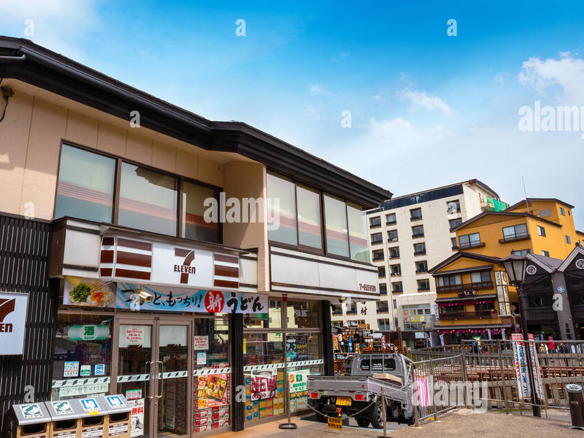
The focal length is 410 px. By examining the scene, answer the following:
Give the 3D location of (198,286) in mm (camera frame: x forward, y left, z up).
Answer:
(8677, 2070, -1484)

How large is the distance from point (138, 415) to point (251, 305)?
3818mm

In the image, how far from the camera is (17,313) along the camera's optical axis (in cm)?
629

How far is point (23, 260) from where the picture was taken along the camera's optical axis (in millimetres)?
6658

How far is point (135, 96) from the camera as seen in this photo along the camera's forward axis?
27.5 feet

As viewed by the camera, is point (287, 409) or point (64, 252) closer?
point (64, 252)

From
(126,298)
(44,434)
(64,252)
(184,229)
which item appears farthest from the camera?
(184,229)

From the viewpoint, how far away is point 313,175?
12.3m

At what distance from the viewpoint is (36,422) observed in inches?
220

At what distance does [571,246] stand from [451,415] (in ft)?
187

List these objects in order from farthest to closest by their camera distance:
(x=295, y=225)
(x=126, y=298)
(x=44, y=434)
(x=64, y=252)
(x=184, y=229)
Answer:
(x=295, y=225), (x=184, y=229), (x=126, y=298), (x=64, y=252), (x=44, y=434)

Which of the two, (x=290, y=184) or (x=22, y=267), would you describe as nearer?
(x=22, y=267)

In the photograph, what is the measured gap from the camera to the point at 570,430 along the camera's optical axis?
423 inches

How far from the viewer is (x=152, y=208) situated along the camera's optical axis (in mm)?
9171

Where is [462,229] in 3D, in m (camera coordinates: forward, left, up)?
(59.79, -22.93, -1.67)

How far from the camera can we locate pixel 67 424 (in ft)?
19.9

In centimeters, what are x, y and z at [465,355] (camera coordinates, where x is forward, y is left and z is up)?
(1600, -637, -514)

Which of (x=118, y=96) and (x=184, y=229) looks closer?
(x=118, y=96)

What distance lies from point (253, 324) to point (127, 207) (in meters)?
4.72

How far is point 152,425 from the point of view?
816cm

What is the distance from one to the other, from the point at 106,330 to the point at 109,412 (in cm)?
176

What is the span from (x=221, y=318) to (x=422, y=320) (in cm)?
5351

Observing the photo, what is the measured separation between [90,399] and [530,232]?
56434 millimetres
